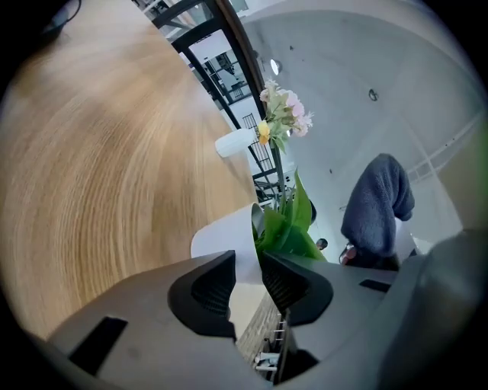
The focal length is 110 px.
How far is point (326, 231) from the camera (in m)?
4.43
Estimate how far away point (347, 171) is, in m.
3.24
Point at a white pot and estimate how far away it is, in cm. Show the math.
Location: (236, 141)
Edge pixels: (231, 131), (239, 150)
Apparent span = √((239 - 231)² + (150 - 131)²) = 21 px
Real span ≈ 6.1 cm
Depth = focal length × real span / apparent span = 110 × 6.1 / 21 = 32.0 cm
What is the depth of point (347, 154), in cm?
293.6
